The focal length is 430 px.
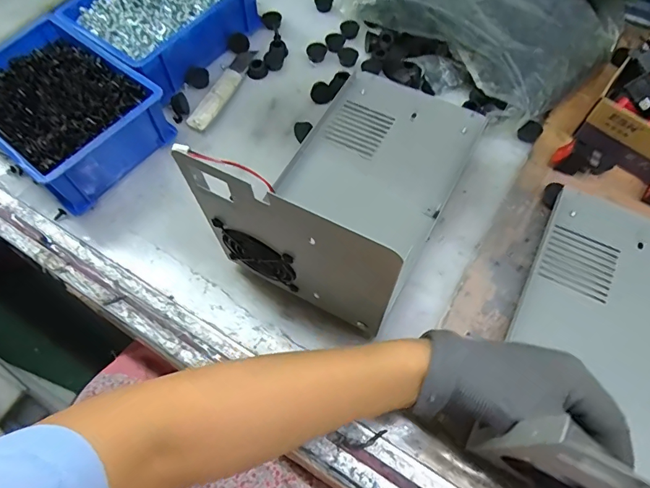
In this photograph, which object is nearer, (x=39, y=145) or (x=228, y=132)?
(x=39, y=145)

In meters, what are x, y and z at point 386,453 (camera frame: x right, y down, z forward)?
(0.048, 0.165, 0.340)

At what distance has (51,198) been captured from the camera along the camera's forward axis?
0.454 m

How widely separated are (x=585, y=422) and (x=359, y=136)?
1.056 feet

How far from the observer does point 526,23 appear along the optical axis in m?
0.449

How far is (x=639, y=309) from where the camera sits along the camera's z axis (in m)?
0.377

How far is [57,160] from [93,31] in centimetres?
18.9

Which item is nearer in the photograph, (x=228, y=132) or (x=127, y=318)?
(x=127, y=318)

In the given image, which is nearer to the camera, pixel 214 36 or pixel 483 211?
pixel 483 211

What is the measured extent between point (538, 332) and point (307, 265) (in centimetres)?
20.5

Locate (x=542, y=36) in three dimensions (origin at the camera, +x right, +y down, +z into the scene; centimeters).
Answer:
(21.9, -20.9, 44.6)

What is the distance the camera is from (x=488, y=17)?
445 mm

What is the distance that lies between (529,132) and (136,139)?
411 mm

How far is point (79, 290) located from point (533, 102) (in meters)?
0.479

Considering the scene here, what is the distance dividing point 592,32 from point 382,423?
451mm

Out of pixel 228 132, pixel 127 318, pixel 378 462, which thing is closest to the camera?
pixel 378 462

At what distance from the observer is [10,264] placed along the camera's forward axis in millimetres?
1139

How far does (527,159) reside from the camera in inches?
18.30

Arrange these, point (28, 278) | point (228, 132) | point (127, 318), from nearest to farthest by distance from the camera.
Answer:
point (127, 318) < point (228, 132) < point (28, 278)

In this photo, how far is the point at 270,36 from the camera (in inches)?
21.78

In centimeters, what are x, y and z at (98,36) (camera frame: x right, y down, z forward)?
(-26.0, -23.8, 49.8)

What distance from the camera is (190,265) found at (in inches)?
16.60

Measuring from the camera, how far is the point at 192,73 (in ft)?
1.745
